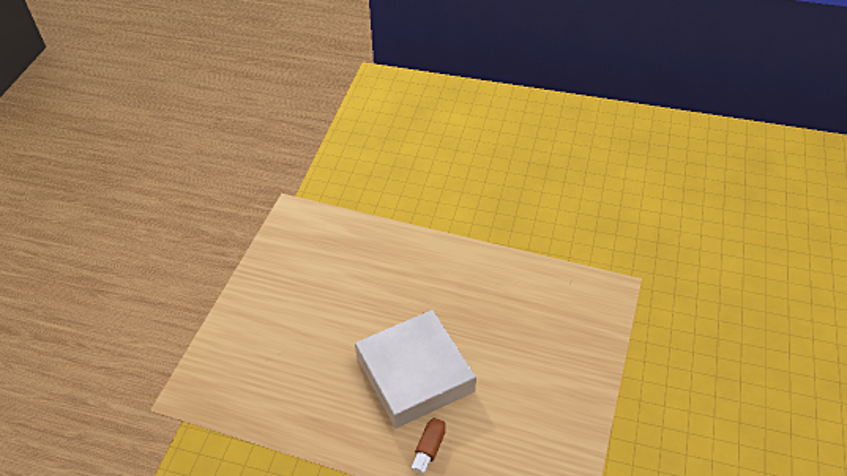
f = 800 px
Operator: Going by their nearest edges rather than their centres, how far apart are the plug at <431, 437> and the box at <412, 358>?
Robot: Approximately 1.0 cm.
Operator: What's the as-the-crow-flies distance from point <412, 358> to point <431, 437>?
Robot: Approximately 7.4 cm.
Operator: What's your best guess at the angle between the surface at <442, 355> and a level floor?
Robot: Approximately 0°.
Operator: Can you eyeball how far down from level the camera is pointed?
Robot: Approximately 49°.
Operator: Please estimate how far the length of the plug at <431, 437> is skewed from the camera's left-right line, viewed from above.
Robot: Approximately 68°.
